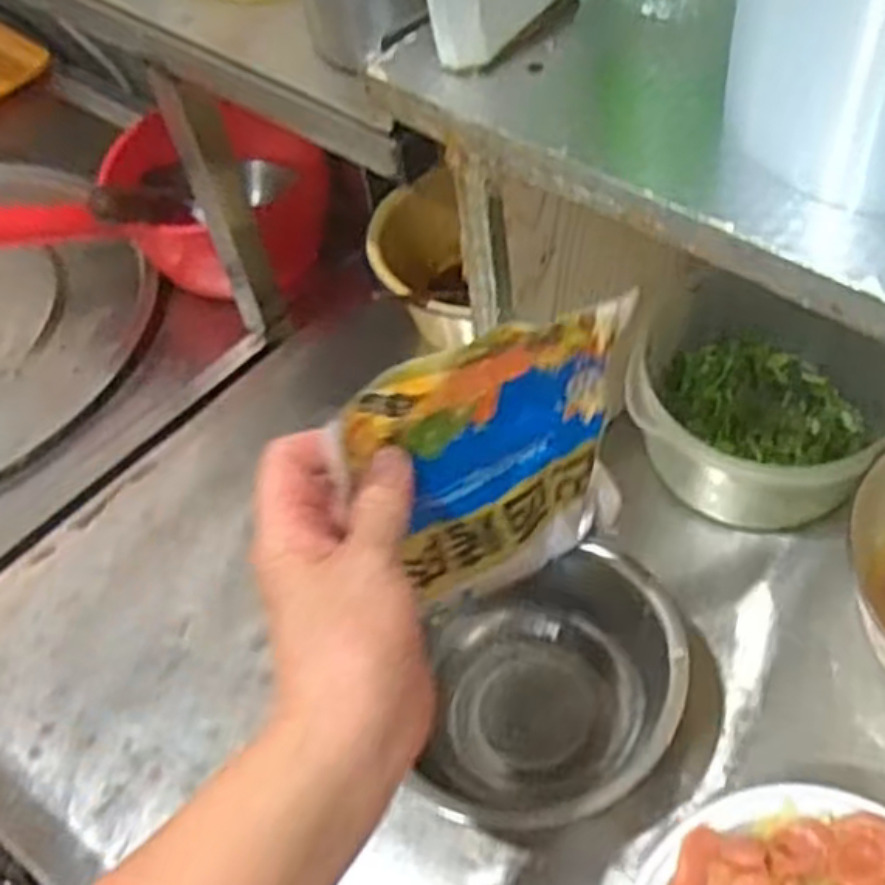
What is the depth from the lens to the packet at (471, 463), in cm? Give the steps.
Edges: (327, 428), (630, 318)
Real size across the view ≈ 13.3 cm
Size in pixels = sqrt((630 - 327)^2 + (428 - 318)^2) = 322 px
Focal length ≈ 1040 px
Depth = focal length * real size / size in pixels = 1040 * 13.3 / 322 = 43.0 cm
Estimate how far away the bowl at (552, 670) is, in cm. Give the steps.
Edges: (585, 542), (585, 818)
Real size across the view ≈ 14.7 cm
Size in pixels = 818 - 542 = 276 px
Depth = focal length * real size / size in pixels = 1040 * 14.7 / 276 = 55.4 cm
